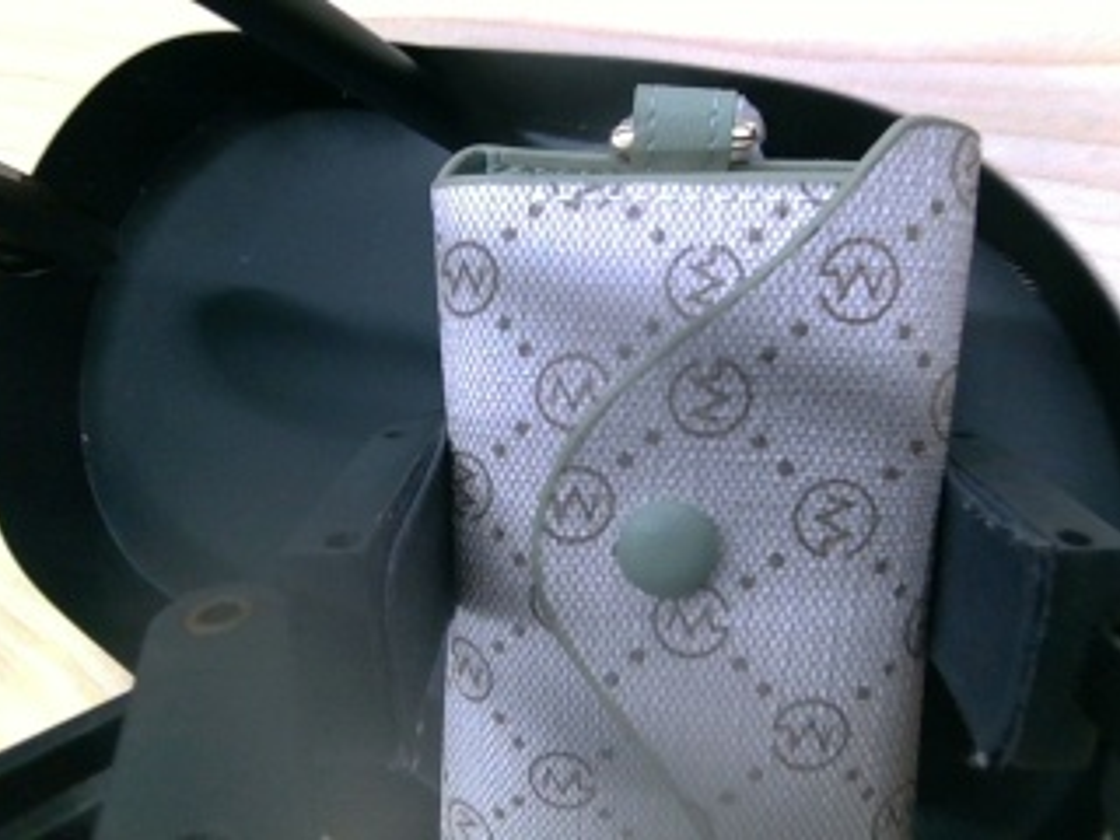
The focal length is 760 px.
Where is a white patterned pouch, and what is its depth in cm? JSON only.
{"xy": [701, 295], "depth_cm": 7.6}
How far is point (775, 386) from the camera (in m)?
0.076
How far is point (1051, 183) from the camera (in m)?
0.127
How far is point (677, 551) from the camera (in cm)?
7.9
